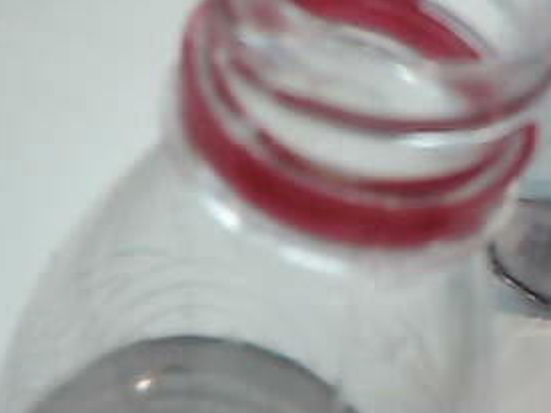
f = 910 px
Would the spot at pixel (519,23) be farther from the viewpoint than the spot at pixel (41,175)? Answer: Yes.
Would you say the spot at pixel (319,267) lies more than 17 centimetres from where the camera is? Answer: Yes.
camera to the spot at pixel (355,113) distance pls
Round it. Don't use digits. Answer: Forty-two centimetres.
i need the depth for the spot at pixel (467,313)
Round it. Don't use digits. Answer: Thirty-five centimetres.
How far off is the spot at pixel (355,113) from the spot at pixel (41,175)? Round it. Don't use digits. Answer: Fifteen centimetres.
